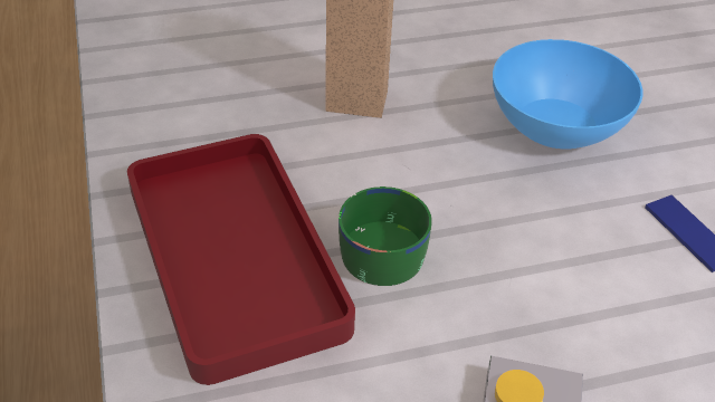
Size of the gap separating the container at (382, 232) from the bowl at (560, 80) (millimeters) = 125
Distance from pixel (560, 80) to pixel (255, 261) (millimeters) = 335
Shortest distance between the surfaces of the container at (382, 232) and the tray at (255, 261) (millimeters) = 12
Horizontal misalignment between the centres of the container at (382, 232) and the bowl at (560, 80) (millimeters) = 220
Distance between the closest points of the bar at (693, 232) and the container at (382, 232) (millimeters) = 185
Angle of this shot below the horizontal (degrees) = 44
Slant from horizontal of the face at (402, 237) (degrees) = 0
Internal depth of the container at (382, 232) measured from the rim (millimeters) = 33
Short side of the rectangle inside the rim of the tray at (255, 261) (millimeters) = 106
